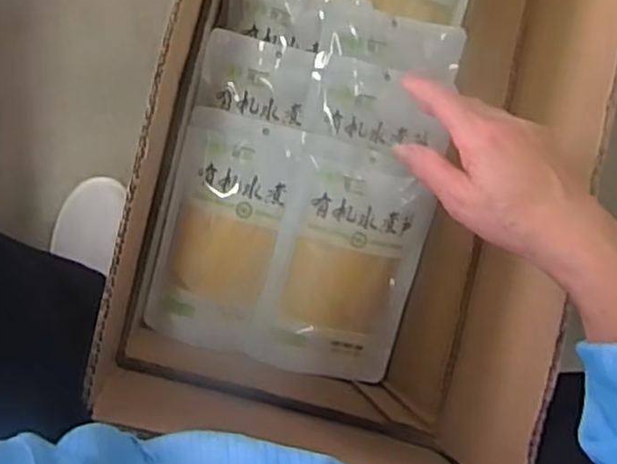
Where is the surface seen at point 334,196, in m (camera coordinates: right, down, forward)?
(0.026, -0.037, 0.757)

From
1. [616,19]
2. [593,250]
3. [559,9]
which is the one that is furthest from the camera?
[559,9]

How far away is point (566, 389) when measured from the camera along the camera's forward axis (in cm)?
53.8

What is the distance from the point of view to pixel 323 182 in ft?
2.483

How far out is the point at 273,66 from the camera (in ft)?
2.519

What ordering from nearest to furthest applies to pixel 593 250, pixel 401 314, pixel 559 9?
pixel 593 250 < pixel 559 9 < pixel 401 314

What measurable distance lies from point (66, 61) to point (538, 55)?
50.5cm

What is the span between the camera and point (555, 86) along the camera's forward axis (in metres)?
0.623

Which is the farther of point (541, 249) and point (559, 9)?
point (559, 9)

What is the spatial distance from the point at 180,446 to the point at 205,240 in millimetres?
385

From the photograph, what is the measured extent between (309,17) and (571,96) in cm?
30.4

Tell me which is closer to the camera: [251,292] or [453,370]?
[453,370]

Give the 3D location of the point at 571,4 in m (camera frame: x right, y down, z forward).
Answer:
(0.220, -0.194, 0.628)

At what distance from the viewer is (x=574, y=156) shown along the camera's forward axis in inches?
22.45

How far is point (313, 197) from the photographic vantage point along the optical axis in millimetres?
757

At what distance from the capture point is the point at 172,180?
0.755m

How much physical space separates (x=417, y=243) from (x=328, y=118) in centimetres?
16.7

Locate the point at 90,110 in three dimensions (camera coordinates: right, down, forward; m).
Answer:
(-0.256, -0.142, 0.812)

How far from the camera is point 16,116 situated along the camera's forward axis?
78.8 cm

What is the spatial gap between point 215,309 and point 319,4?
0.355 meters

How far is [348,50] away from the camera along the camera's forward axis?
786 millimetres

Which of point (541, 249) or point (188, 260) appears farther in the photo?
point (188, 260)

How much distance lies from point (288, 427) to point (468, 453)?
15.0 centimetres
